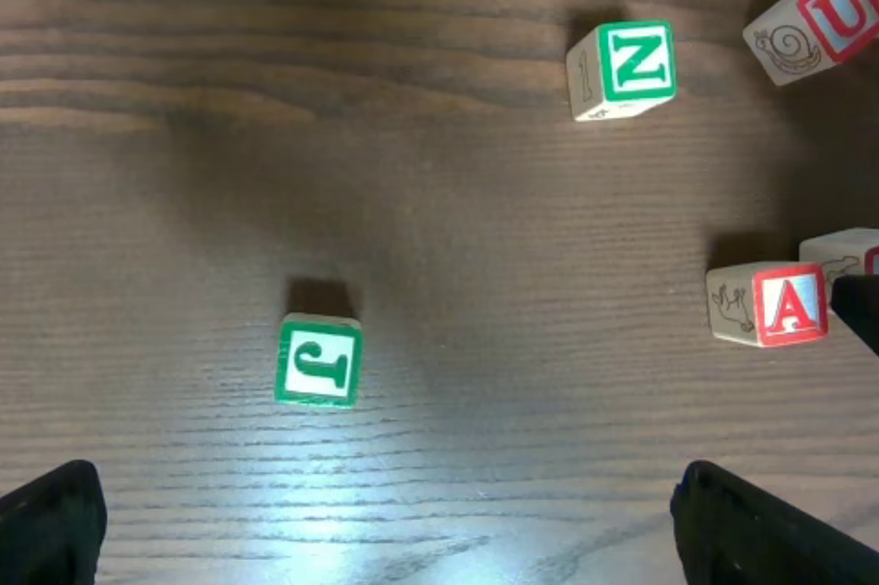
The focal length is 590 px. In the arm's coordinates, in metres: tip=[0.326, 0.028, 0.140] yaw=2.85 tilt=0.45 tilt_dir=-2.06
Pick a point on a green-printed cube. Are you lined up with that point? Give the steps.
Green-printed cube: at (320, 340)
Where the gripper would land: (349, 376)
Offset right in the picture: about -0.010 m
Offset up in the picture: about 0.014 m
Picture right, in the arm's axes = (cos(yaw), sin(yaw)) = (cos(2.85), sin(2.85)) = (-0.958, 0.287)
Picture up, in the arm's axes = (-sin(yaw), cos(yaw)) = (-0.287, -0.958)
Move = offset right * picture right + offset up * picture up = -0.010 * (-0.958, 0.287) + 0.014 * (-0.287, -0.958) = (0.006, -0.016) m
Target = tip + move = (0.326, 0.028) + (0.006, -0.016) = (0.332, 0.012) m
Distance to move = sqrt(0.006^2 + (-0.016)^2) = 0.017 m
Lined up (within 0.02 m)? 0.017 < 0.02, so yes
